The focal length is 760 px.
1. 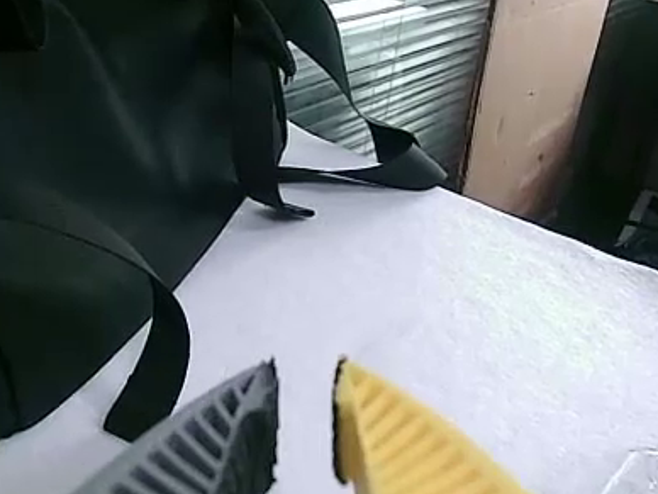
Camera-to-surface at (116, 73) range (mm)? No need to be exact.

The camera is 421 mm from the surface at (116, 73).

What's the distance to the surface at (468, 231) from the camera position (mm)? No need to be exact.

The surface at (468, 231) sits about 506 mm away.

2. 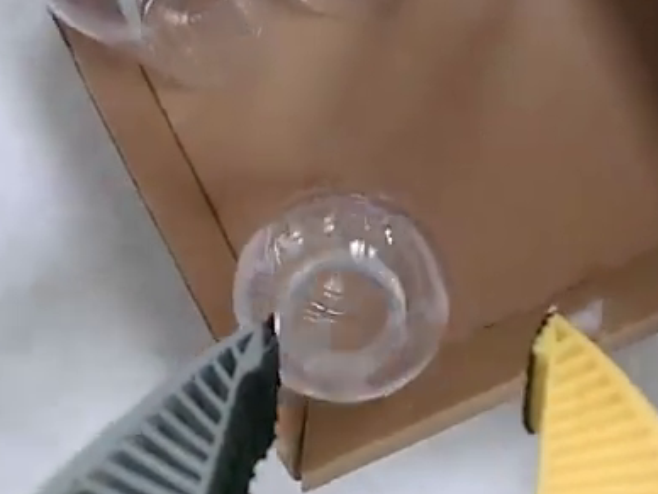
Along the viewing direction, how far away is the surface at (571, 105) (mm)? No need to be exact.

Roughly 226 mm.

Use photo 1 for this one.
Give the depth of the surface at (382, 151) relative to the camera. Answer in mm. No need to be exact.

Its depth is about 571 mm.

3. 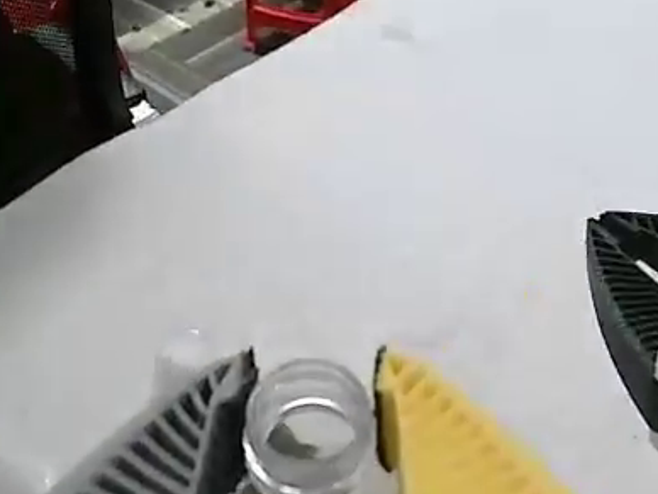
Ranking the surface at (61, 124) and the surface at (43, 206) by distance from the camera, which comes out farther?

The surface at (61, 124) is further.

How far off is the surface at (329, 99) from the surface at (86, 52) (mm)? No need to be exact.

About 212 mm.

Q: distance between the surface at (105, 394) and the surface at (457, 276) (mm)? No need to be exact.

Around 197 mm.

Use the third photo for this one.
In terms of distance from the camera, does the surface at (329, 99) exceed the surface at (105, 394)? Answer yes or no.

yes

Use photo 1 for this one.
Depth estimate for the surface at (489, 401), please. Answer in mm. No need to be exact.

Roughly 370 mm.

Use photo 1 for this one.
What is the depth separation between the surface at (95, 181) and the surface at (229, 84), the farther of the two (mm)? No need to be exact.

by 84 mm

